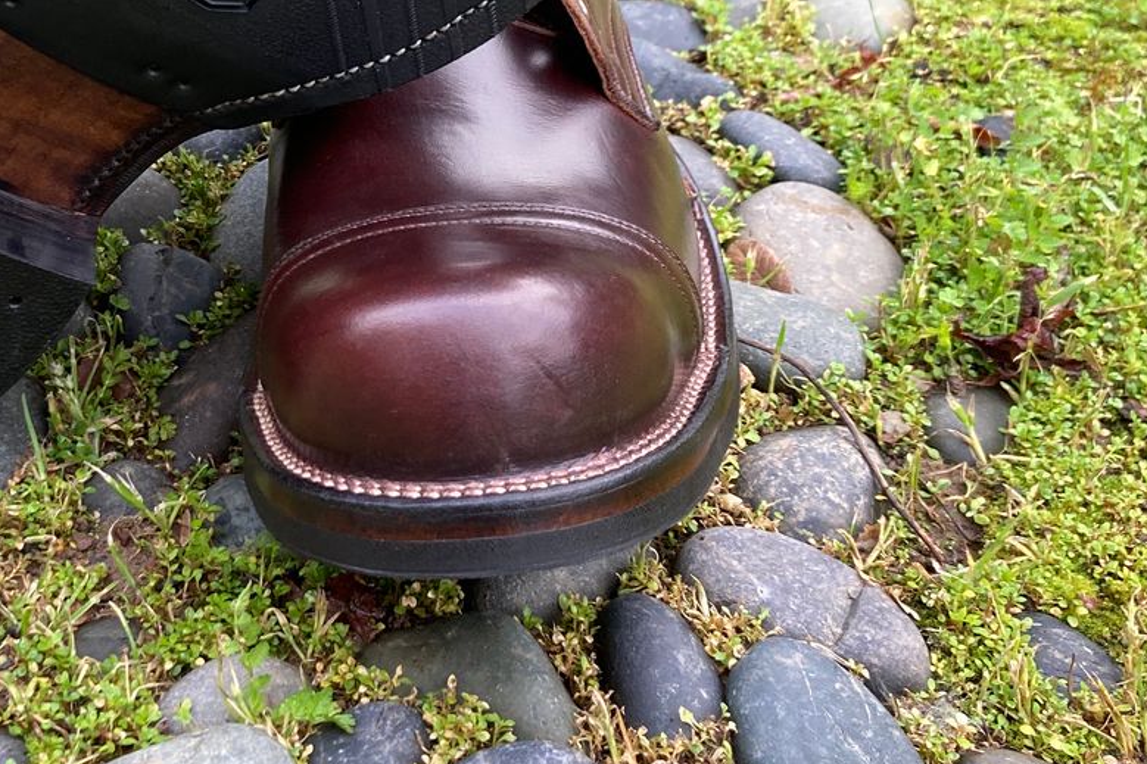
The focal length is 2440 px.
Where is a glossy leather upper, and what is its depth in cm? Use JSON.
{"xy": [483, 268], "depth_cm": 47.6}
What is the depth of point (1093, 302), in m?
0.581
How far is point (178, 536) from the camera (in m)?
0.526
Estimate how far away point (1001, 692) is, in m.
0.490
